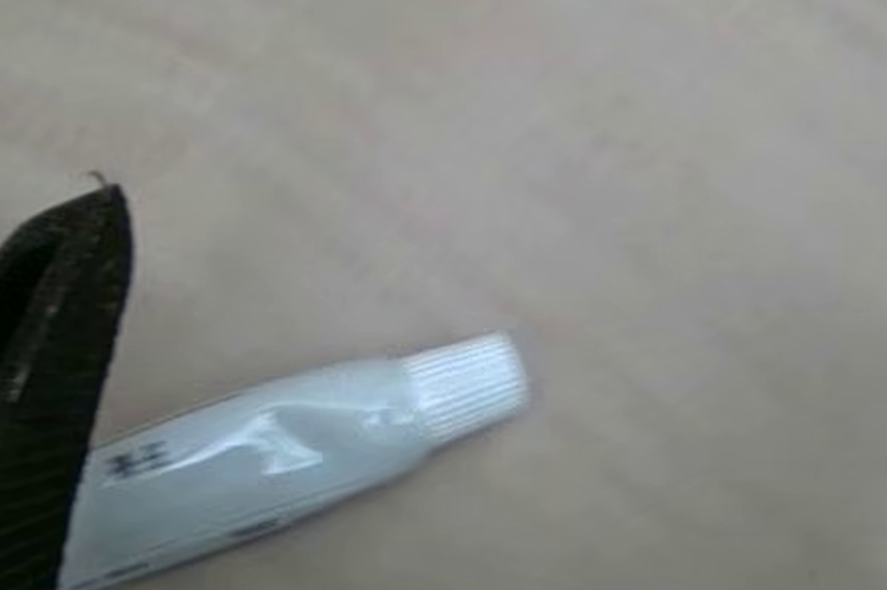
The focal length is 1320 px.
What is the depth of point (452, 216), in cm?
15.3
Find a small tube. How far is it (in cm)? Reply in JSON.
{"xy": [214, 478], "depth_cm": 13.2}
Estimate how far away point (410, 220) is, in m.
0.152
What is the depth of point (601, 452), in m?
0.144
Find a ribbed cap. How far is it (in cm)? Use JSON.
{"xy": [474, 391], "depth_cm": 14.1}
